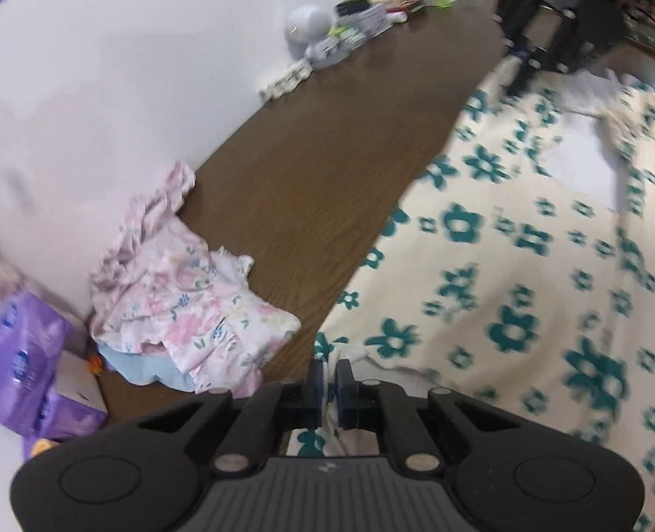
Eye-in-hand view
30cm: is the garment seen at x=524, y=255 farther than that from the camera? Write 1 for yes and 0 for no.
Answer:
0
So how far away from us is the brown tabletop seen at x=328, y=159 in this picture? Measure in centimetres. Use a full sentence.
Answer:
Relative to the camera, the brown tabletop seen at x=328, y=159 sits at a depth of 33.5cm.
How distant is the brown tabletop seen at x=328, y=159 from the garment seen at x=524, y=255? Measure in centimetres. Use a full sentence.
Answer:
The actual distance between the garment seen at x=524, y=255 and the brown tabletop seen at x=328, y=159 is close to 22.7cm.
